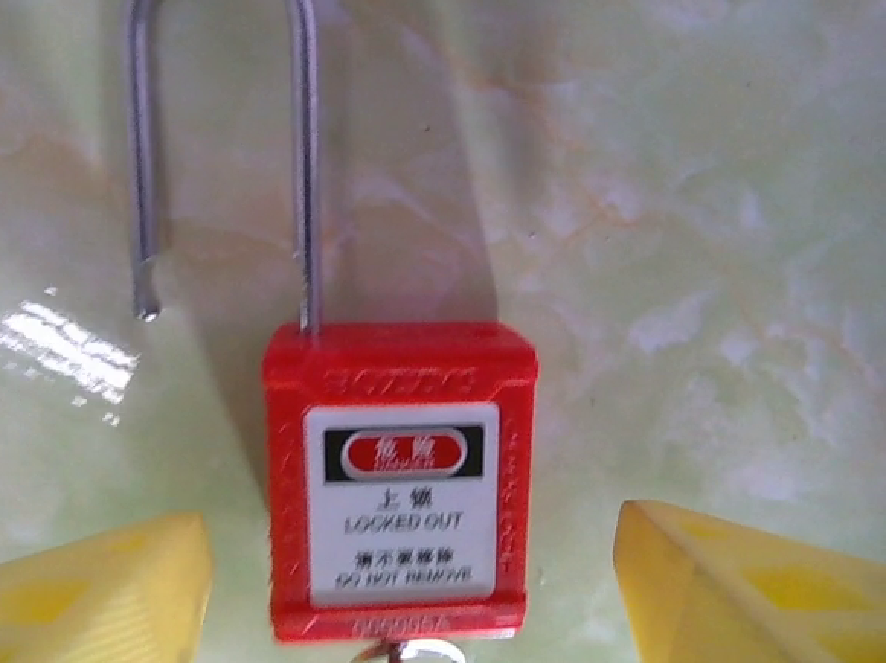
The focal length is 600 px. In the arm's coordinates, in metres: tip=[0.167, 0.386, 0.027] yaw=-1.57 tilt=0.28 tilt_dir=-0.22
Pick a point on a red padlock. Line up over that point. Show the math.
Red padlock: pixel (400, 502)
Where the gripper would land: (413, 535)
Offset right in the picture ≈ -0.002 m
Offset up in the picture ≈ 0.009 m
Picture right, in the arm's axes = (cos(yaw), sin(yaw)) = (cos(-1.57), sin(-1.57)) = (0.001, -1.000)
Picture up, in the arm's axes = (-sin(yaw), cos(yaw)) = (1.000, 0.001)
Move = offset right · picture right + offset up · picture up = -0.002 · (0.001, -1.000) + 0.009 · (1.000, 0.001) = (0.009, 0.002) m
New position = tip + move = (0.167, 0.386) + (0.009, 0.002) = (0.176, 0.388) m
Length of the move = √(0.009² + 0.002²) = 0.009 m
Lined up already (within 0.02 m)? 0.009 < 0.02, so yes
